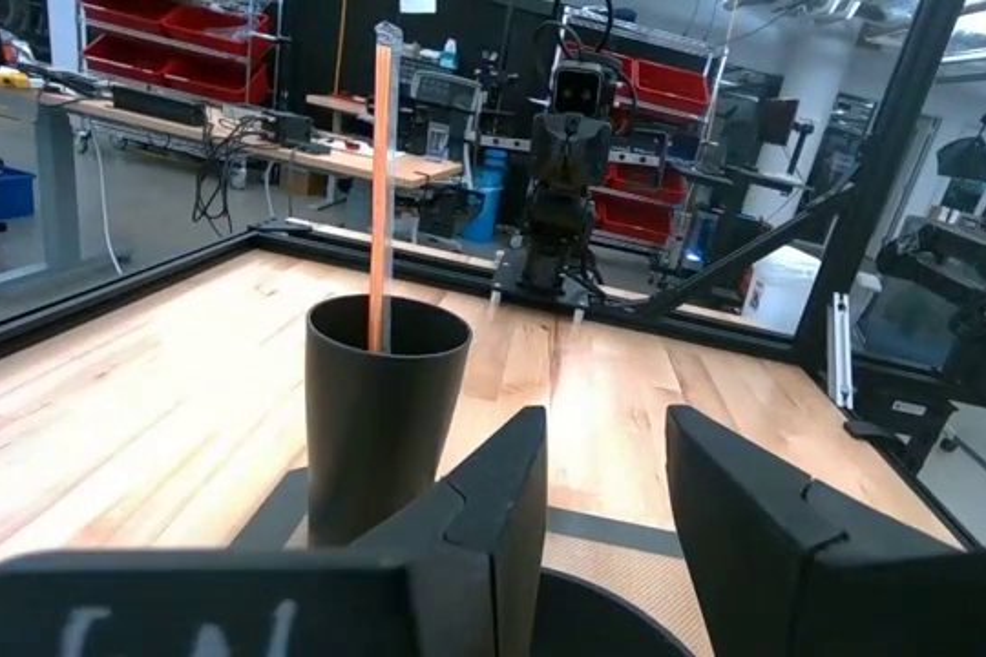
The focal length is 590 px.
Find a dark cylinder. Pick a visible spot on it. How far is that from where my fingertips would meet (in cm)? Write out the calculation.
Where the fingertips would meet: pixel (611, 437), depth ≈ 11.0 cm
Dark cylinder: pixel (378, 395), depth ≈ 25.6 cm
Forward = object depth - fingertip depth = 25.6 - 11.0 = 14.6 cm
Right of the fingertips ≈ -8.7 cm
Down from the fingertips ≈ 0.7 cm
Distance = sqrt(forward^2 + right^2 + down^2) = sqrt(14.6^2 + (-8.7)^2 + 0.7^2) = 17.0 cm
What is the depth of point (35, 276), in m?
2.37
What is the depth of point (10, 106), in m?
1.97
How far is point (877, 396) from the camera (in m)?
0.80
